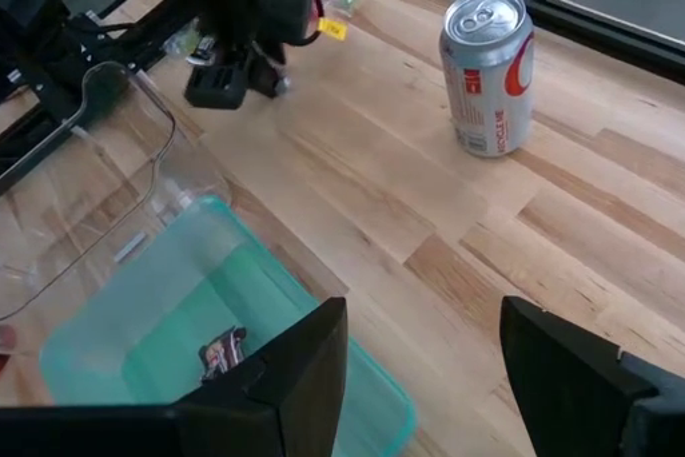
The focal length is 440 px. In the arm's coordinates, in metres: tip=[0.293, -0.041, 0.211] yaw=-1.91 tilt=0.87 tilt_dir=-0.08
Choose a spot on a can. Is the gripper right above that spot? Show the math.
Can: pixel (489, 32)
Spot straight below the gripper: (498, 409)
Offset right in the image ≈ 0.027 m (measured parallel to the ground, though from here the point appears left of the landing spot)
Offset up in the image ≈ 0.217 m
Image right, in the arm's axes = (cos(yaw), sin(yaw)) = (cos(-1.91), sin(-1.91)) = (-0.333, -0.943)
Image up, in the arm's axes = (-sin(yaw), cos(yaw)) = (0.943, -0.333)
Move = offset right × image right + offset up × image up = 0.027 × (-0.333, -0.943) + 0.217 × (0.943, -0.333) = (0.196, -0.098) m
Target = tip + move = (0.293, -0.041) + (0.196, -0.098) = (0.489, -0.139) m
Distance to move = √(0.196² + (-0.098)²) = 0.219 m
Lined up (within 0.02 m)? 0.219 ≥ 0.02, so no
